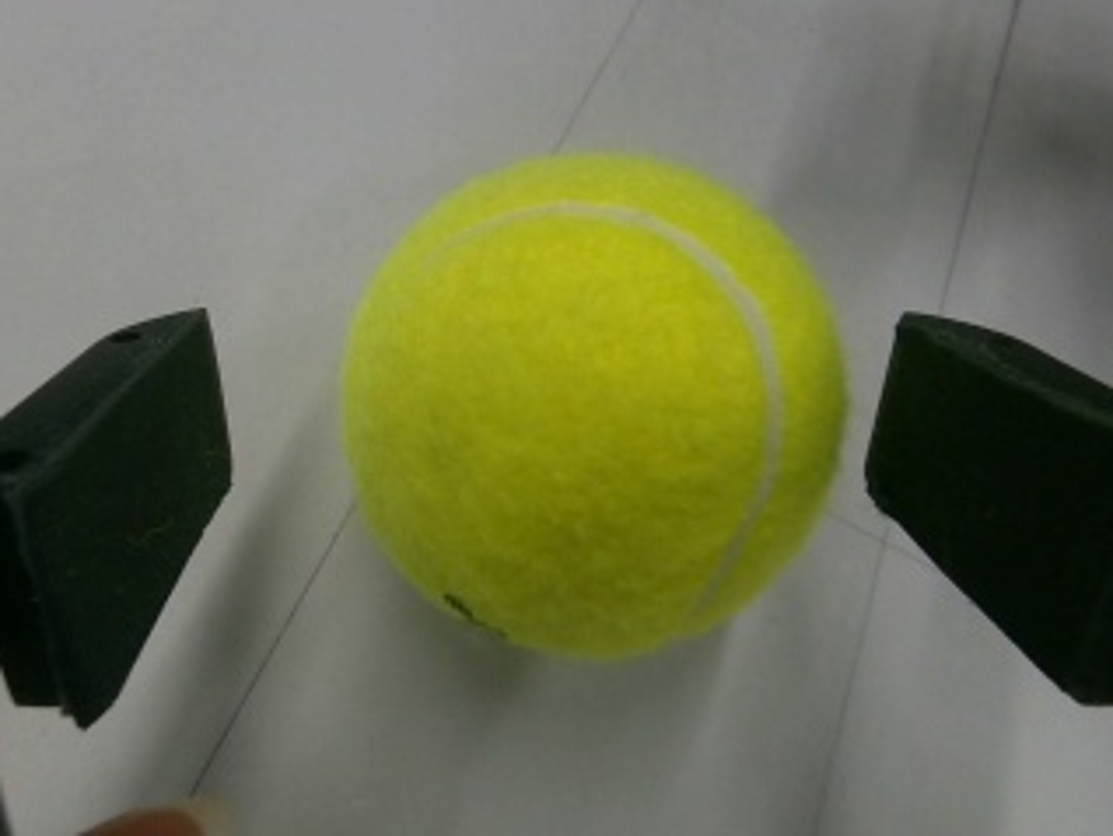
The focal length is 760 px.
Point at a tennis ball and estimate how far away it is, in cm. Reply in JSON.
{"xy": [596, 379], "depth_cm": 7.4}
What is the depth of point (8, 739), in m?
0.11
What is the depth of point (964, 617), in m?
0.15
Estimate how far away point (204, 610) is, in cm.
11.7
